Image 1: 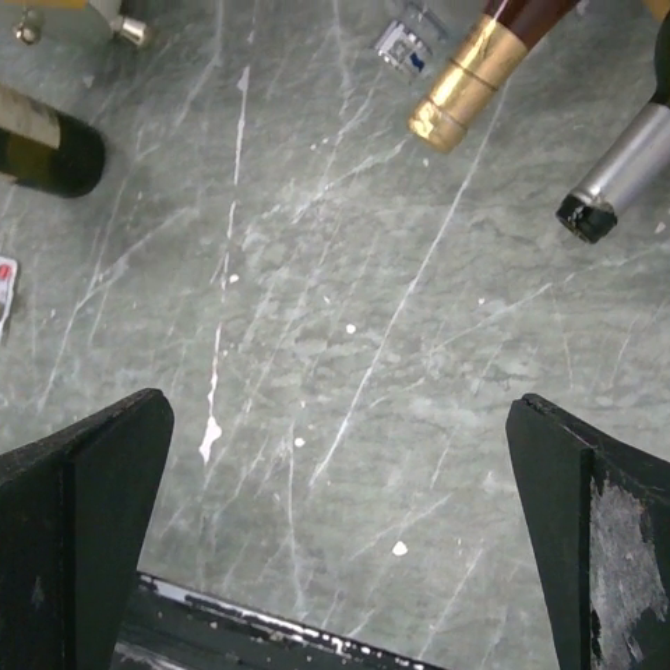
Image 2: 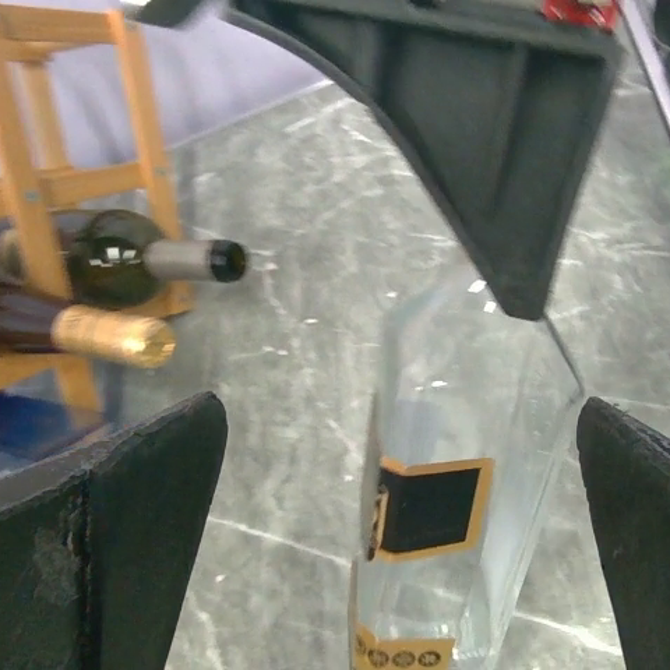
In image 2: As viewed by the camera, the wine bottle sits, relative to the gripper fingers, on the left.
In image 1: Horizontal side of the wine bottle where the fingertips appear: left
